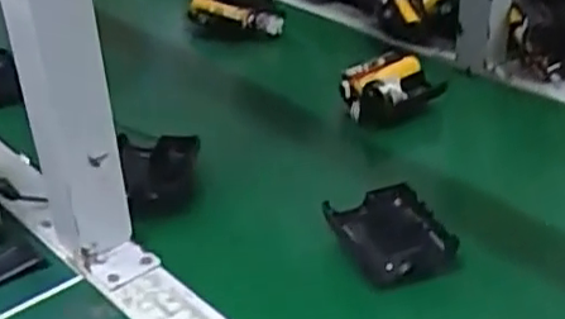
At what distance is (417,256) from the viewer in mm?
484

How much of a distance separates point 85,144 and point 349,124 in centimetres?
29.1

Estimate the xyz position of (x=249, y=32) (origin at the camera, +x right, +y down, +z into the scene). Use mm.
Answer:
(-36, -141, 861)

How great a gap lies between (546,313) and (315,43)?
455 mm

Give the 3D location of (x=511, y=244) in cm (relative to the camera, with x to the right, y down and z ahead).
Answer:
(15.7, 5.8, 51.4)

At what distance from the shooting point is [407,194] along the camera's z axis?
1.813ft

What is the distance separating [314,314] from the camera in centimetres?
57.0

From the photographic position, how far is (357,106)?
673 millimetres

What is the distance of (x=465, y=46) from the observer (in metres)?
0.77

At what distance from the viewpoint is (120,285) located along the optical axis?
0.50m

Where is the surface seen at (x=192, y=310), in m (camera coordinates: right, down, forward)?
(-0.055, 0.093, 0.476)

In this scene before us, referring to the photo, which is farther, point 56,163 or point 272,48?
point 272,48

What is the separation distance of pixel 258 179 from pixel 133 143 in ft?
0.74

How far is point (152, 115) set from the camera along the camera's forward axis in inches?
36.10

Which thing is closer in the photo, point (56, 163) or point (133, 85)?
point (56, 163)

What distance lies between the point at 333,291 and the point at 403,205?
8.1cm

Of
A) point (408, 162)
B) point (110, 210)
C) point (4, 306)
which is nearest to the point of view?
point (4, 306)

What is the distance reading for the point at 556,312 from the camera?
0.52 metres

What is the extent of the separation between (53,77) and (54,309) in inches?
5.55

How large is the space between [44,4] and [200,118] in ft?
1.50

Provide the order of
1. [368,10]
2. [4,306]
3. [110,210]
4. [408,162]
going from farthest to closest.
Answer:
[368,10]
[408,162]
[110,210]
[4,306]

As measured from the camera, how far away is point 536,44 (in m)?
0.74

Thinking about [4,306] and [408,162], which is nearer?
[4,306]
